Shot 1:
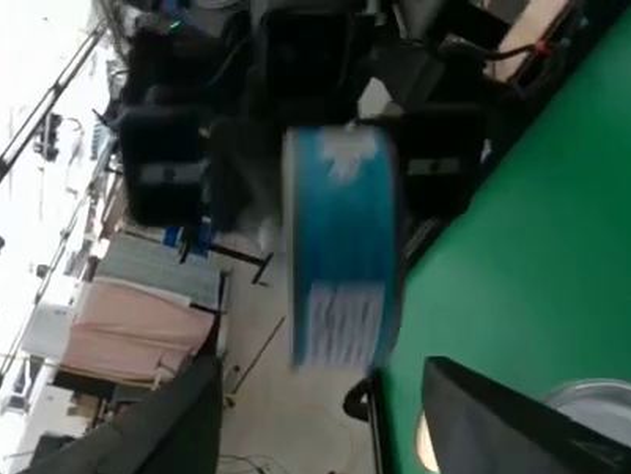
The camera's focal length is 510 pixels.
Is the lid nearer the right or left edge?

Right.

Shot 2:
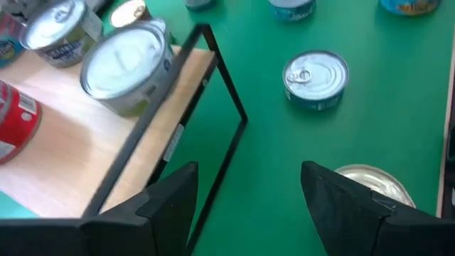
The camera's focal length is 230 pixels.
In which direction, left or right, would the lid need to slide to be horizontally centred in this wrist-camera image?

Left.

